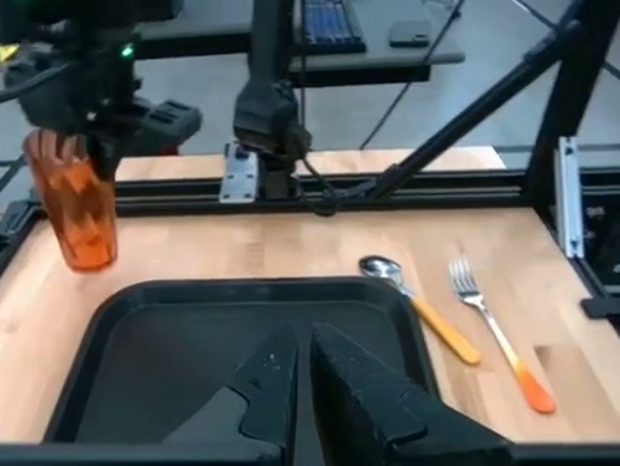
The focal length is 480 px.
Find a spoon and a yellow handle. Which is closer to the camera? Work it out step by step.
Spoon: pixel (379, 267), depth ≈ 58.2 cm
Yellow handle: pixel (448, 332), depth ≈ 49.6 cm
Comparison: 49.6 < 58.2
Closer: yellow handle
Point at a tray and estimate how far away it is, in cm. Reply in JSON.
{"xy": [175, 331], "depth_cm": 53.0}
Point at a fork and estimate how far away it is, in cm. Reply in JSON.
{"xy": [539, 398], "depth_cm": 43.6}
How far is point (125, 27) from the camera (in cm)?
38.6
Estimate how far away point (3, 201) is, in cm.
241.1
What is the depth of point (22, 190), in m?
2.470
